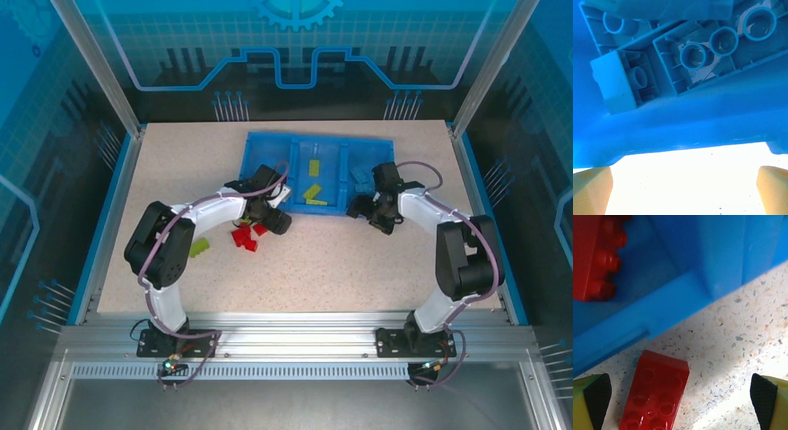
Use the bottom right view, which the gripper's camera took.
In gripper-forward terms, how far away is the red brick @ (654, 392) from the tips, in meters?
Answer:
0.009 m along the approach axis.
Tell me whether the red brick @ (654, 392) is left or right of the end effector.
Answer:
Easy: left.
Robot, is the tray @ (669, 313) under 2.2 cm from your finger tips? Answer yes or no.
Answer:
No.
